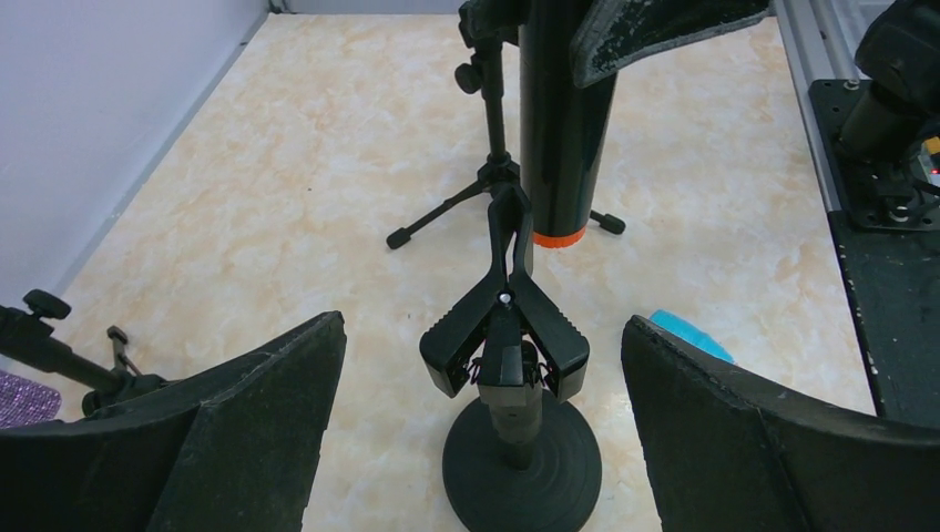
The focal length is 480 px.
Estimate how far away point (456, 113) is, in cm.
55.2
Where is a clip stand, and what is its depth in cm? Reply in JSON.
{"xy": [520, 448], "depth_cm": 28.8}
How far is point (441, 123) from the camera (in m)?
0.54
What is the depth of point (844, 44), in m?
0.55
